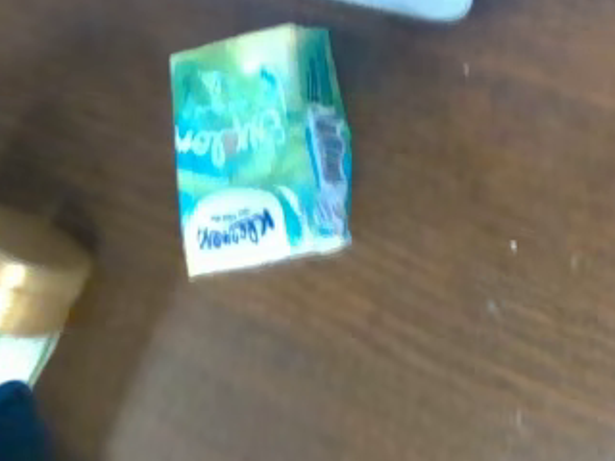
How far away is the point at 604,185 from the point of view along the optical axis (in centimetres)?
19.3

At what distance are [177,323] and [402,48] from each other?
0.128 metres

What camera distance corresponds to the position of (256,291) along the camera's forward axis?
227 mm

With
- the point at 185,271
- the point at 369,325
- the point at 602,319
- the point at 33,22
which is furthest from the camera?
the point at 33,22

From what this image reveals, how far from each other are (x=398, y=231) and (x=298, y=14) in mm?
87

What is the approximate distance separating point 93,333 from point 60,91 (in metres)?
0.097

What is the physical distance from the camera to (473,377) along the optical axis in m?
0.204

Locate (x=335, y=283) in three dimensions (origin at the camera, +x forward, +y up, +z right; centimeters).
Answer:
(21.8, -1.8, 1.0)

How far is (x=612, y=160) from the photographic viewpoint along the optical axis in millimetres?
192

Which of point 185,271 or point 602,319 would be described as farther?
point 185,271

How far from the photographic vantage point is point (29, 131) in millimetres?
256

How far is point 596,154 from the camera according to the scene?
0.636 feet

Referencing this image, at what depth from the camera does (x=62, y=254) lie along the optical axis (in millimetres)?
225

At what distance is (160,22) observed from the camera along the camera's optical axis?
0.241 metres

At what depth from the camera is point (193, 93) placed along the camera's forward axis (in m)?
0.196

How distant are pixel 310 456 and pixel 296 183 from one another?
0.321ft

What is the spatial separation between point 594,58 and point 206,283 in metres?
0.155

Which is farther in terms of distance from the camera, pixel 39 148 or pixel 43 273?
pixel 39 148

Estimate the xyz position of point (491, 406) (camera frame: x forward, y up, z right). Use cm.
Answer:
(20.2, -5.7, 6.0)

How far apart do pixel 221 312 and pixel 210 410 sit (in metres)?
0.035

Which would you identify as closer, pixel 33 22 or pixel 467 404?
pixel 467 404

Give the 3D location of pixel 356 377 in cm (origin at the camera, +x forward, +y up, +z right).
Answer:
(21.5, -5.0, 1.7)

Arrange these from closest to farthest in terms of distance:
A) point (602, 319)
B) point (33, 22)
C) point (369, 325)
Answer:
1. point (602, 319)
2. point (369, 325)
3. point (33, 22)
